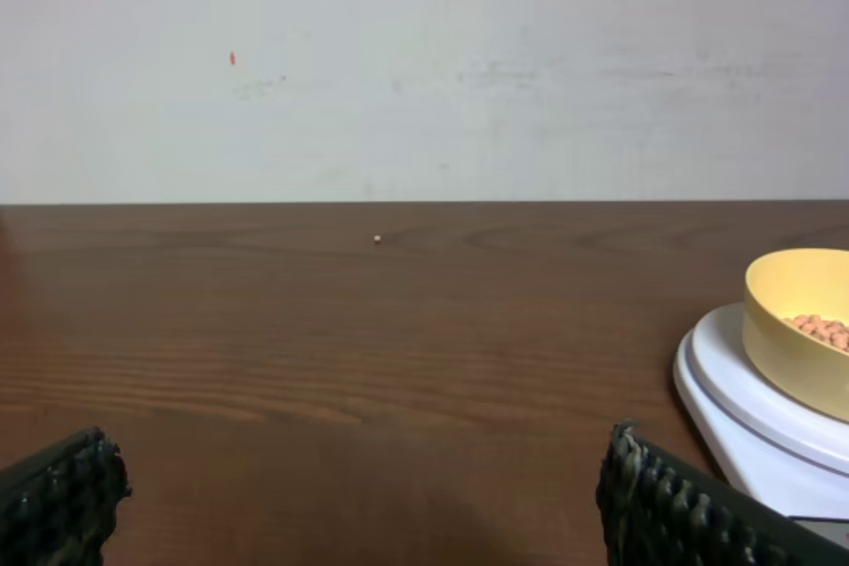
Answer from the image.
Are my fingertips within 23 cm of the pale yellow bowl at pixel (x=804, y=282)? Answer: nope
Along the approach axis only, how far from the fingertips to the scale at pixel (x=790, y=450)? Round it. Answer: approximately 12 cm
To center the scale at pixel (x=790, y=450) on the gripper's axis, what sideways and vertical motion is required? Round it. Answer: right: 22 cm / down: 12 cm
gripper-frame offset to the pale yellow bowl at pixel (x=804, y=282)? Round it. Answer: right: 27 cm / down: 6 cm / forward: 21 cm
